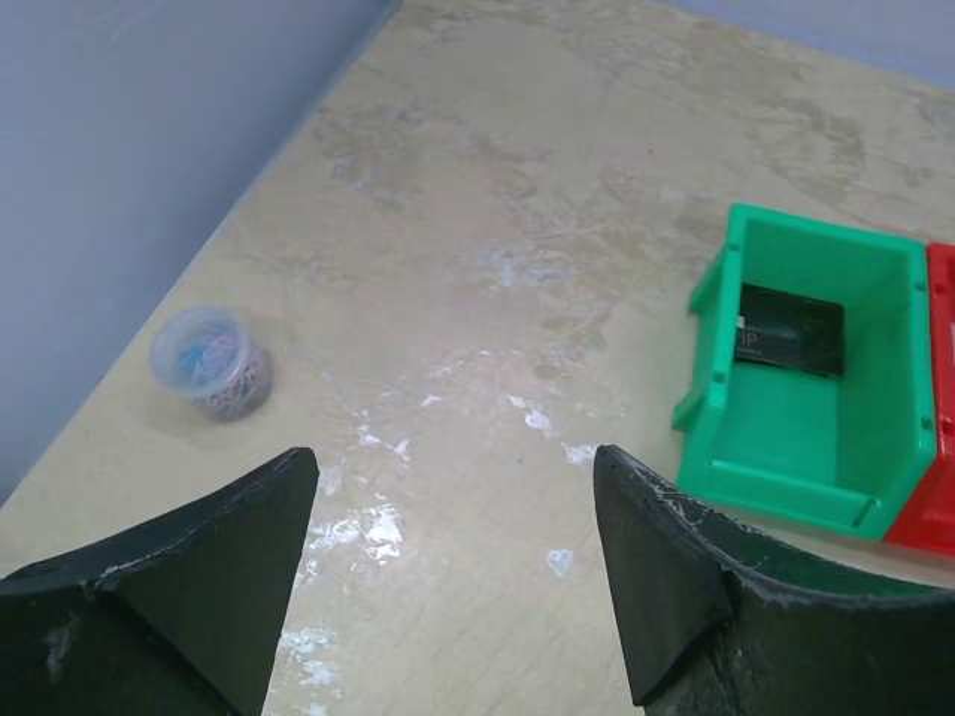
[INFO] fingers to the black card forward along the approach axis: 21 centimeters
[INFO] the black card lateral displacement from the fingertips: right 22 centimeters
